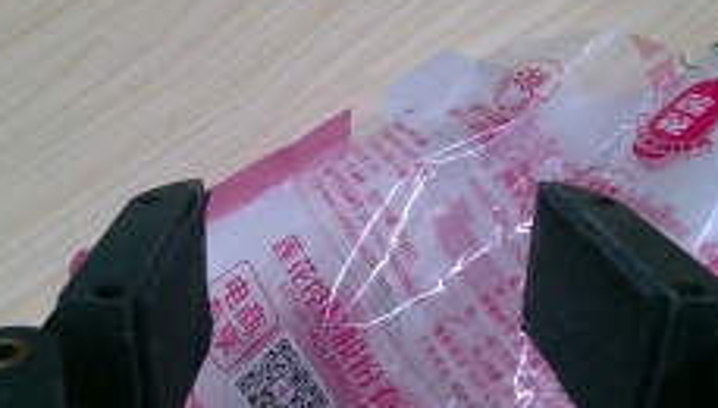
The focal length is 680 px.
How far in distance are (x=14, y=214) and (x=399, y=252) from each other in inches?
5.79

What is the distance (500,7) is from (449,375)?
0.153m

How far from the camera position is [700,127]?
0.190m

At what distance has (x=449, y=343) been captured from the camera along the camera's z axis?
17.9 cm

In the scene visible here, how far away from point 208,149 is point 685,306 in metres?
0.197

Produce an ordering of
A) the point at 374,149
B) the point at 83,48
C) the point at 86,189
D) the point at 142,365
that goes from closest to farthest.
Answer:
the point at 142,365 → the point at 374,149 → the point at 86,189 → the point at 83,48

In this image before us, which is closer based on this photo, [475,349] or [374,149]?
[475,349]

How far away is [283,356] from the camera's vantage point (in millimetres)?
182

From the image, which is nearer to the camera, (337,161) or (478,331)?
(478,331)

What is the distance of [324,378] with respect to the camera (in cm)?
17.5

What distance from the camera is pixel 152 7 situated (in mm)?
287

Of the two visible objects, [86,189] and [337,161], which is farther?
[86,189]

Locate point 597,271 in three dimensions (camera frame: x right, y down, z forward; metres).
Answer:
(0.030, 0.009, 0.088)

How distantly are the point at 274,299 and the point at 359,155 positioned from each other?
0.050m

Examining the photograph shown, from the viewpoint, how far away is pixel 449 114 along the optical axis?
0.205m

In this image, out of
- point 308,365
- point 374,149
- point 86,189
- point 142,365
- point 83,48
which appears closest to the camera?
point 142,365

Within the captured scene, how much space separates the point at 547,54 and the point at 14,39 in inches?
8.64

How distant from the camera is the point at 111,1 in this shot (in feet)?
0.956

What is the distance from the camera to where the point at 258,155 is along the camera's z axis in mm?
244

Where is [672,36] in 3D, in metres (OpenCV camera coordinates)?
(0.112, -0.060, 0.252)

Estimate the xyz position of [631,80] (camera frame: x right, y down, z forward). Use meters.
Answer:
(0.078, -0.035, 0.201)

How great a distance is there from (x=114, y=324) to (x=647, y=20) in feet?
0.785

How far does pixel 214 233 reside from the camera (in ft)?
0.671
